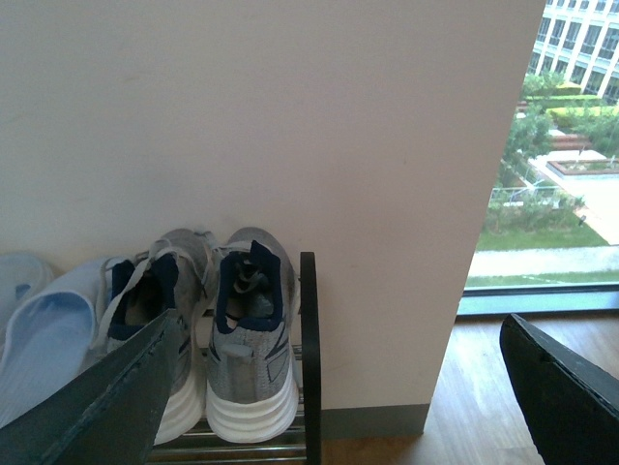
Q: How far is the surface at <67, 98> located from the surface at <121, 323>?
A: 0.262 meters
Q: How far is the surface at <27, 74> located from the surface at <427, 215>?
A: 0.498 meters
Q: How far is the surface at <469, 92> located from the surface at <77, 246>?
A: 0.539 meters
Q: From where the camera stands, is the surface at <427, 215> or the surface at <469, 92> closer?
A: The surface at <469, 92>
